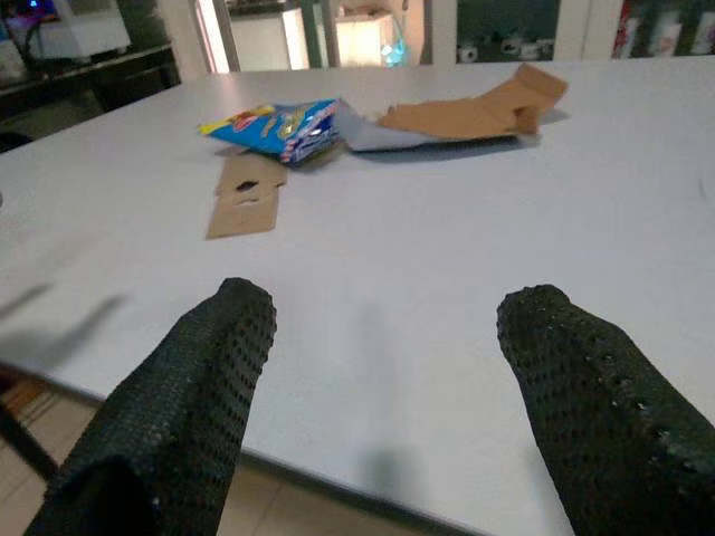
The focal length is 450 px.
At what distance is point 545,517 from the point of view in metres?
0.14

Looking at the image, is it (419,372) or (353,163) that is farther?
(353,163)

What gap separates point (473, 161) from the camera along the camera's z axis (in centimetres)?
38.3

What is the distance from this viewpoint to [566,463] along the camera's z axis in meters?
0.07

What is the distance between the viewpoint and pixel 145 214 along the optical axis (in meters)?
0.38

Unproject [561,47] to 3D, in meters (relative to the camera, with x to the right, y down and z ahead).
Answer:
(0.453, -0.471, 0.981)

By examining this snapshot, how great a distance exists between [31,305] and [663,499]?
0.33 m

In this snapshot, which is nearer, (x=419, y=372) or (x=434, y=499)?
(x=434, y=499)

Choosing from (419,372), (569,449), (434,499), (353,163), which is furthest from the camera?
(353,163)

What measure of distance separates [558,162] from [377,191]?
149 mm

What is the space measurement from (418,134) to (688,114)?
0.852 feet

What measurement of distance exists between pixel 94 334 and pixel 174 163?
26.6 centimetres

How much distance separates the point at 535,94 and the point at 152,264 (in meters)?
0.39

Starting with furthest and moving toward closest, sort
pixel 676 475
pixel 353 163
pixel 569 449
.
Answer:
pixel 353 163
pixel 569 449
pixel 676 475

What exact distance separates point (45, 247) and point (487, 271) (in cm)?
32.9

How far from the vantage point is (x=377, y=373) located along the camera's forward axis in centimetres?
20.3

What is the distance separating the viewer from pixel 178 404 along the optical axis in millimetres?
60

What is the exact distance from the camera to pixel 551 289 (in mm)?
92

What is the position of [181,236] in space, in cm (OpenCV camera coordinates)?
(-12.8, -2.0, 33.4)

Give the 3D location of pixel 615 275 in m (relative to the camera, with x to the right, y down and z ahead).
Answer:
(0.139, 0.007, 0.239)

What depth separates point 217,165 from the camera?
0.45 metres

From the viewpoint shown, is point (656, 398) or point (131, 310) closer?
point (656, 398)

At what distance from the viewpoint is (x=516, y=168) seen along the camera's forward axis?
0.36 metres
